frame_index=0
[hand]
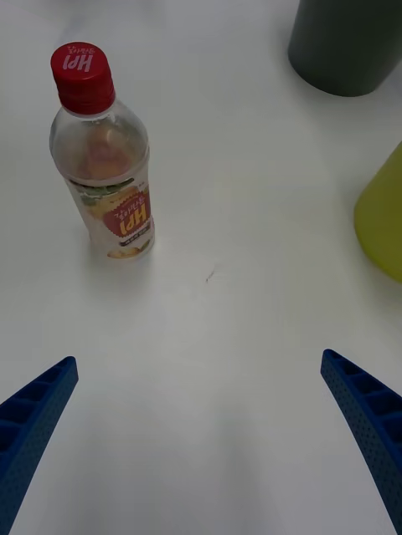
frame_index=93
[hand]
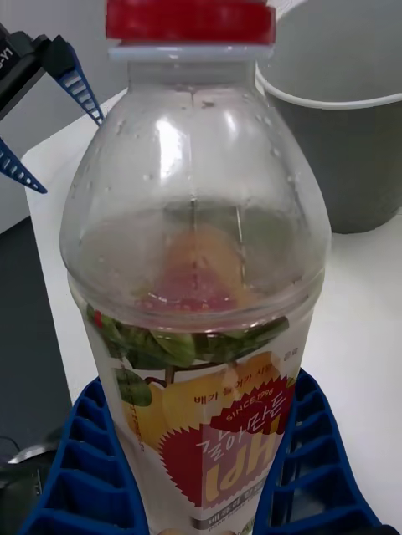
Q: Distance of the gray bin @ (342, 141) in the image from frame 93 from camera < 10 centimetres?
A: no
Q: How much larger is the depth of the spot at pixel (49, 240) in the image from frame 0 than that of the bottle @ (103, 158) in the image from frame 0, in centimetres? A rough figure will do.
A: 14 centimetres
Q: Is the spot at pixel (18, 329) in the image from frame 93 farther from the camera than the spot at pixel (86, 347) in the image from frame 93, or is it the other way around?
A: the spot at pixel (18, 329) in the image from frame 93
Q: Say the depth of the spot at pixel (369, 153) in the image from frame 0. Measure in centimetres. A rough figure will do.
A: 44 centimetres
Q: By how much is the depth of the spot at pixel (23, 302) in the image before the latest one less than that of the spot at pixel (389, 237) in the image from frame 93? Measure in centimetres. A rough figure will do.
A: 12 centimetres
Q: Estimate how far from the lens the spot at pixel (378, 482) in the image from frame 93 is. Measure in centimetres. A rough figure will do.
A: 32 centimetres
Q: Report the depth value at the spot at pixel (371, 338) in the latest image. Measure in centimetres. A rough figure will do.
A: 39 centimetres
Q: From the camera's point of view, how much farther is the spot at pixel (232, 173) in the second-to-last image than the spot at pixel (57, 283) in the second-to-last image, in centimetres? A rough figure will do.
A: 7 centimetres
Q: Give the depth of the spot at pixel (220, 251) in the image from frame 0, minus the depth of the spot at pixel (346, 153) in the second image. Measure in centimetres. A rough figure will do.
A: 5 centimetres
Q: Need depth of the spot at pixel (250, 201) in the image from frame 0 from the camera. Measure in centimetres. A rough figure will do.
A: 39 centimetres
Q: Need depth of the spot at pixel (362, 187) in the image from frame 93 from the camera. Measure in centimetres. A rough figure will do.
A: 36 centimetres
